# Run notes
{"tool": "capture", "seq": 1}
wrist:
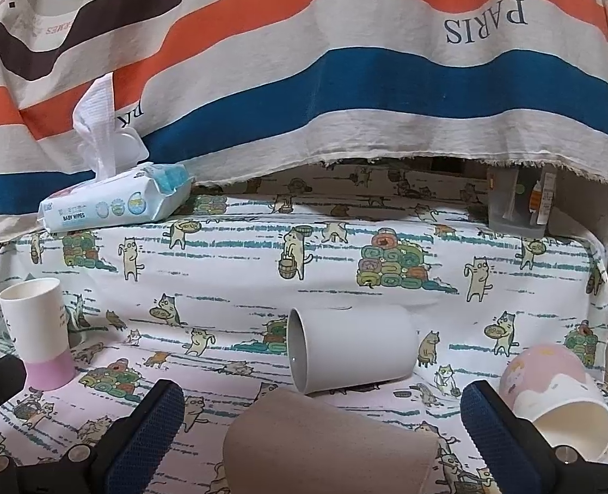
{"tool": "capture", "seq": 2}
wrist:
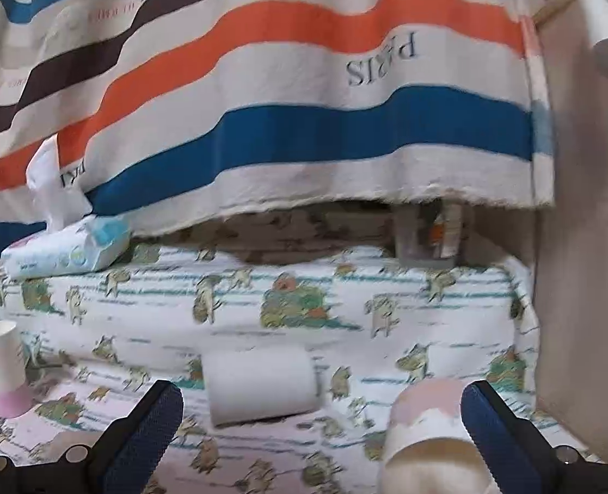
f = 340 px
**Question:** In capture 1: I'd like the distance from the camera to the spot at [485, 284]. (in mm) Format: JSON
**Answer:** {"estimate_mm": 324}

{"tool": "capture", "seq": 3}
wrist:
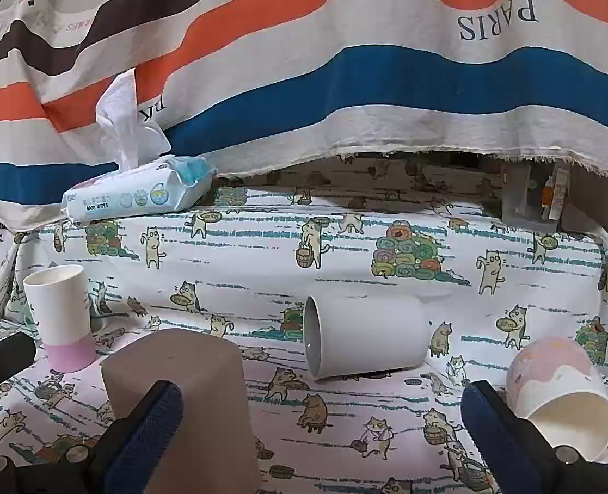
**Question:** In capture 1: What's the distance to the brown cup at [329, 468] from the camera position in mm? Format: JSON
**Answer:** {"estimate_mm": 129}

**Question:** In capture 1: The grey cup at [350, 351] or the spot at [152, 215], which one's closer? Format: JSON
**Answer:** {"estimate": "grey cup at [350, 351]"}

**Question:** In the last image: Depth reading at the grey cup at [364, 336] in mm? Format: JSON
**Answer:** {"estimate_mm": 282}

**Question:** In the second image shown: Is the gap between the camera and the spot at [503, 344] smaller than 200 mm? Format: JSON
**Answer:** {"estimate": false}

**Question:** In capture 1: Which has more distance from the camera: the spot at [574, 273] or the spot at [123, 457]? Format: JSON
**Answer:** {"estimate": "spot at [574, 273]"}

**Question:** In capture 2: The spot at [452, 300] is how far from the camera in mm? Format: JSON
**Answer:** {"estimate_mm": 361}

